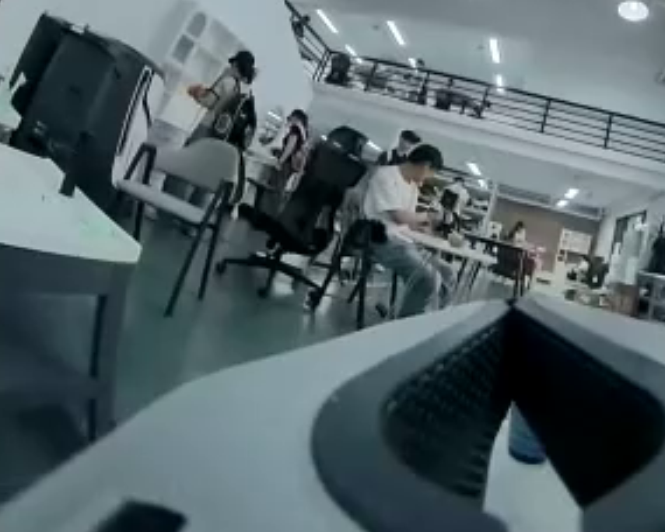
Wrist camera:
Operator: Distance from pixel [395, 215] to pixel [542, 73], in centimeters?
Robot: 593.6 cm
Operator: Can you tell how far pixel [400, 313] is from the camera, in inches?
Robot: 86.4 in
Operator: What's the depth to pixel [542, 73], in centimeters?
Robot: 538.6 cm
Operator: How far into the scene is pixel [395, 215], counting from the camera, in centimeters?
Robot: 214.1 cm
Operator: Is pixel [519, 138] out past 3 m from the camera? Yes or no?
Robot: yes
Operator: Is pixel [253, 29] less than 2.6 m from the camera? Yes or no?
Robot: no
